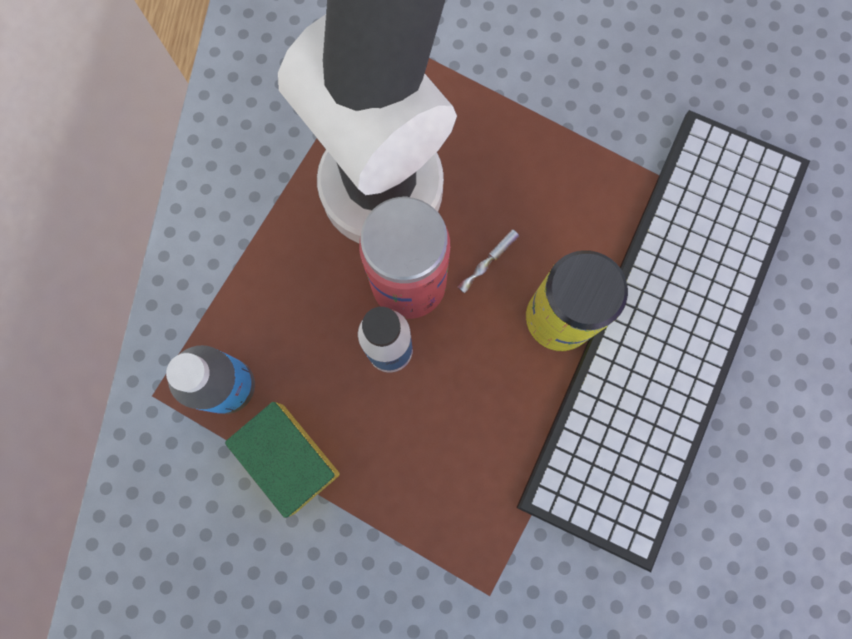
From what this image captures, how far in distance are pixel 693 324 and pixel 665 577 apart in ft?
0.768

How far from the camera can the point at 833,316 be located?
66.2cm

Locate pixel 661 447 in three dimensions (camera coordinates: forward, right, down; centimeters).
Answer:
(62.2, 21.5, 11.7)

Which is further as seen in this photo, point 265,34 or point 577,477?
point 265,34

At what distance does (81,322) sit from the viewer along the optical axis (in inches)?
38.44

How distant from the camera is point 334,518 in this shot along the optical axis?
0.627m

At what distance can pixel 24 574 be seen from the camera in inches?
36.87

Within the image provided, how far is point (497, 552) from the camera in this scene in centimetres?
62.0

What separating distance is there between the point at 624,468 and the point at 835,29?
20.57 inches

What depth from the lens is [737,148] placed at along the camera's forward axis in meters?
0.678

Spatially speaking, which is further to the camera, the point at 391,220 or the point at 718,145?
the point at 718,145

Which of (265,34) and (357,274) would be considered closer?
(357,274)

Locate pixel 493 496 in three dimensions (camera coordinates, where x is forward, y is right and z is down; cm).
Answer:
(63.0, 6.3, 16.4)

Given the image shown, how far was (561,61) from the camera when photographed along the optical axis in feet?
2.347

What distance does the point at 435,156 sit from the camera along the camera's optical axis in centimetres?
65.8

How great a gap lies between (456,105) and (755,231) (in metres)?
0.324

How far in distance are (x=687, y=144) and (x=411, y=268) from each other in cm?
34.4

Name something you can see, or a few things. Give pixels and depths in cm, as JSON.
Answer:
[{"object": "bottle", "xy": [210, 380], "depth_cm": 55.3}, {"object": "can", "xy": [577, 300], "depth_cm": 54.1}]
